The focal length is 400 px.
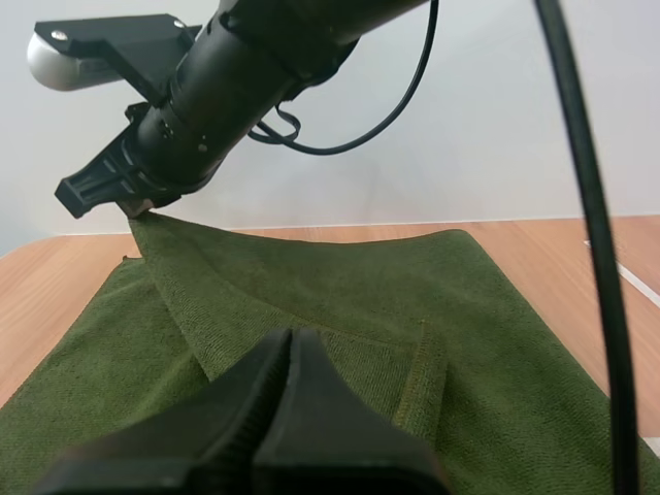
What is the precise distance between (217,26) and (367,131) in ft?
0.82

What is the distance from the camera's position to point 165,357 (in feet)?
1.00

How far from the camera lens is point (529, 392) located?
10.79 inches

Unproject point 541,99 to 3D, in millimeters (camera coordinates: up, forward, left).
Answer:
(157, 427, -220)

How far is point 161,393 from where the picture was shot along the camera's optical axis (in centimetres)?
27.1

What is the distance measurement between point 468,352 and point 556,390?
0.06 m

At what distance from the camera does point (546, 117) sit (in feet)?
1.43

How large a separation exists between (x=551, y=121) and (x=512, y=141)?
0.04 m

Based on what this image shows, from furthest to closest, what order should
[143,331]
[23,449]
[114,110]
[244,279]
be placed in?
[114,110]
[244,279]
[143,331]
[23,449]

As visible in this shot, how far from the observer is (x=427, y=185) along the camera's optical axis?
0.47m

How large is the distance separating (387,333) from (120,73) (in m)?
0.26

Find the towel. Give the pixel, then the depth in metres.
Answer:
[413,299], 0.362 metres

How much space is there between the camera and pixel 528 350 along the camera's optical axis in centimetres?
29.9

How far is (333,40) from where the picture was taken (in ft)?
0.66

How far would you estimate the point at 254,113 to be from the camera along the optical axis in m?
0.23

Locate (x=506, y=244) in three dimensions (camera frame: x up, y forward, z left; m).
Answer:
(0.000, 0.448, -0.191)

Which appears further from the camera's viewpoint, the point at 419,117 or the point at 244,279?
the point at 419,117

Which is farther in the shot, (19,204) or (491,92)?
(19,204)
